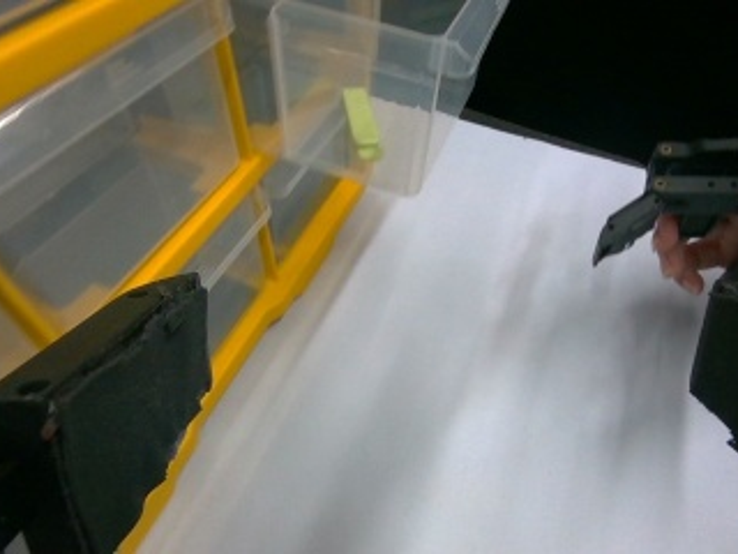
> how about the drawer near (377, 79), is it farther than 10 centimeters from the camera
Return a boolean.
True
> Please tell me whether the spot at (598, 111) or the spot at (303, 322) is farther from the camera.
spot at (598, 111)
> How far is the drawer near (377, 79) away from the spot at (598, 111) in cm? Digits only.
121.8
